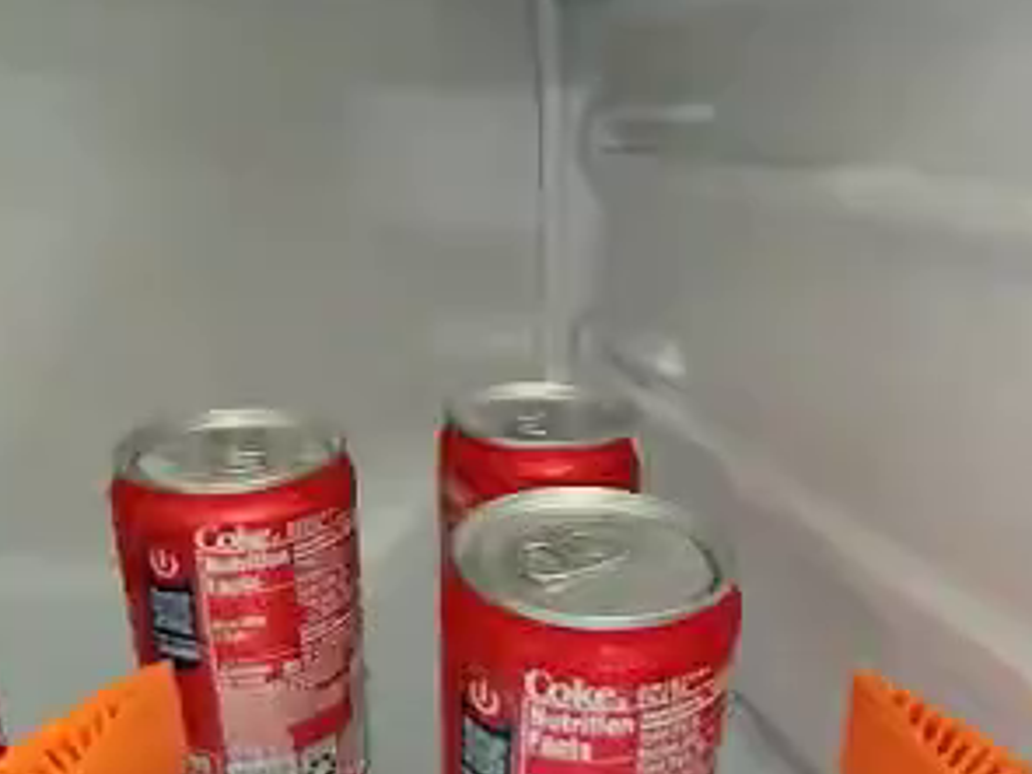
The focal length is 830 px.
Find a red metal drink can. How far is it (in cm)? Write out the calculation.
Position in the image: (585, 597)
Edge pixels: (446, 761), (715, 761)
Apparent span = 715 - 446 = 269 px
Physical span ≈ 5.1 cm
Depth = focal length * physical span / apparent span = 830 * 5.1 / 269 = 15.7 cm
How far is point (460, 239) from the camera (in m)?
0.35
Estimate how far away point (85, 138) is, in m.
0.30
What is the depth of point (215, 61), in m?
0.30
